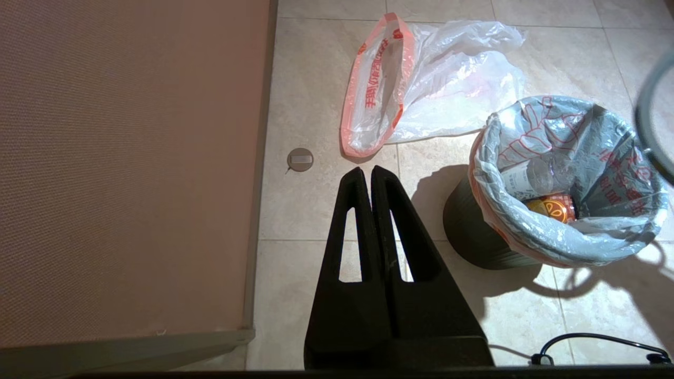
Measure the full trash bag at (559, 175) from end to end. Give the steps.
Real span ≈ 24.6 cm
Edge pixels: (515, 102), (612, 262)
Span in pixels = √((612 - 515)² + (262 - 102)²) = 187 px
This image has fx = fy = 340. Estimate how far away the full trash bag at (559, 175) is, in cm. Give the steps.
Distance = focal length × real span / span in pixels = 340 × 24.6 / 187 = 44.7 cm
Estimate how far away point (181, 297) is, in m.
0.383
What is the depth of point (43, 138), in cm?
21.3
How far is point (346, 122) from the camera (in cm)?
80.5
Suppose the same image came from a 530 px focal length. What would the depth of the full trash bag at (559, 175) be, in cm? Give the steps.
Distance = focal length × real span / span in pixels = 530 × 24.6 / 187 = 69.7 cm
